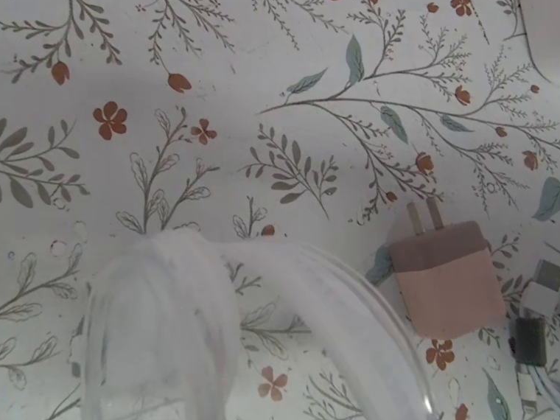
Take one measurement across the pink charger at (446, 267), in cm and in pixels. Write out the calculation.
Actual span ≈ 5.0 cm
Opposite edges: (396, 281), (490, 255)
Span in the image = √((490 - 396)² + (281 - 255)²) = 98 px
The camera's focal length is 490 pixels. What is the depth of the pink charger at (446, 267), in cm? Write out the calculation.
Depth = focal length × actual span / span in the image = 490 × 5.0 / 98 = 25.0 cm
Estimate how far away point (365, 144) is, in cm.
25.9
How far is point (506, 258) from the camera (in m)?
0.27
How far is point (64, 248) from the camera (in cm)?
20.7
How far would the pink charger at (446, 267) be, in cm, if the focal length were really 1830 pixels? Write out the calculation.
Depth = focal length × actual span / span in the image = 1830 × 5.0 / 98 = 93.4 cm
